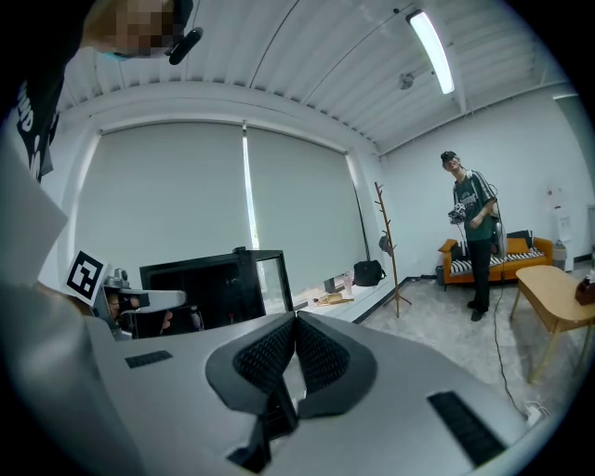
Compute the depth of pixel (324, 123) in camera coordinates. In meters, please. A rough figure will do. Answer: 1.7 metres, roughly.
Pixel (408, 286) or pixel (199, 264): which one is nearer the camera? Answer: Pixel (199, 264) is closer.
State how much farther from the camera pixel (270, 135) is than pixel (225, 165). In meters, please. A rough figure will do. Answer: I'd say 0.3 metres.
